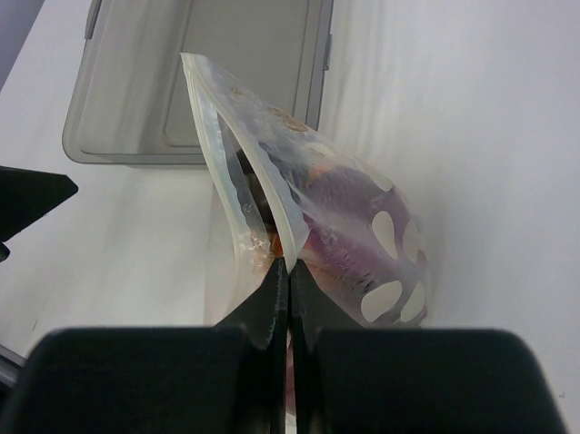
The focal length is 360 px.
point column 425, row 200 distance to camera ... 365 millimetres
point column 238, row 421 z distance from camera ... 38 millimetres
line length point column 238, row 421 to point column 395, row 20 ... 485 millimetres
nearer to lens (point column 511, row 257 / point column 214, row 219) ... point column 511, row 257
distance camera to point column 117, row 405 ... 30 millimetres
